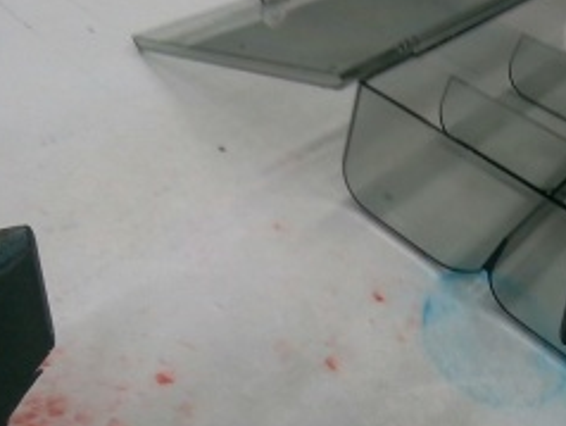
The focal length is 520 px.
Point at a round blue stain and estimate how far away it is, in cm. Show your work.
Position in the image: (495, 365)
Opposite edges: (430, 293), (539, 403)
Size in the image = sqrt((539 - 430)^2 + (403 - 293)^2) = 155 px
Physical size ≈ 4.4 cm
Distance from the camera = focal length * physical size / size in the image = 520 * 4.4 / 155 = 14.8 cm
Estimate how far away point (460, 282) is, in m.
0.17
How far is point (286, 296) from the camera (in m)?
0.16
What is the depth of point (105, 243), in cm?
16.5
